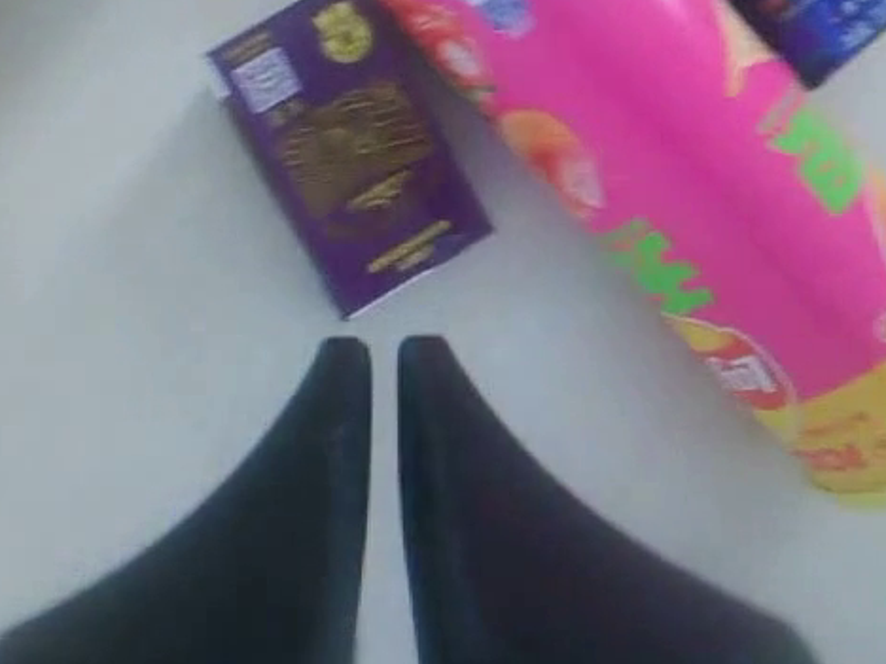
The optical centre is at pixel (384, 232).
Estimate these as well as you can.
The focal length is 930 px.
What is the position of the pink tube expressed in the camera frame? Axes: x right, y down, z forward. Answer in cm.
(7.2, -2.2, 23.3)

